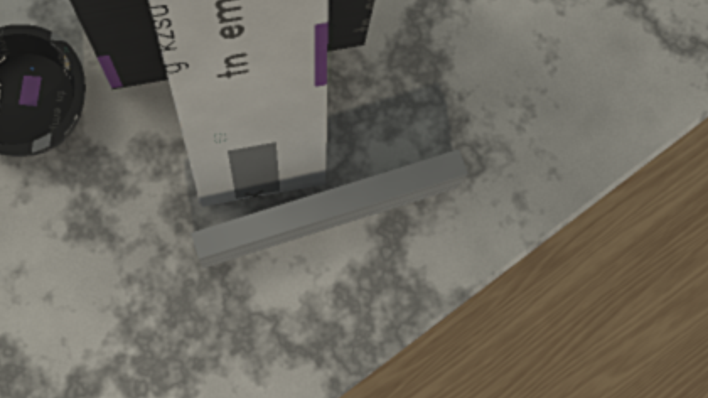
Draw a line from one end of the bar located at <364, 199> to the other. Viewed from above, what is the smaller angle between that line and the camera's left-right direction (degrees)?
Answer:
19
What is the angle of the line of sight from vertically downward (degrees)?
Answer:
14
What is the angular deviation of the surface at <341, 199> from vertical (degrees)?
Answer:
90
